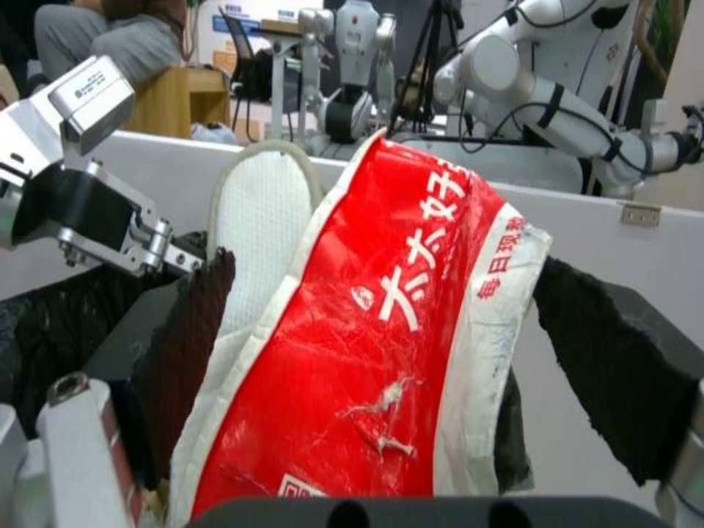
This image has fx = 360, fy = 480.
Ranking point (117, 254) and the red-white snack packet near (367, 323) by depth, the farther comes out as point (117, 254).
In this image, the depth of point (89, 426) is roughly 6.1 centimetres.
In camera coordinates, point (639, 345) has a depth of 8.0 centimetres.
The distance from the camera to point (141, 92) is 136.4 centimetres.
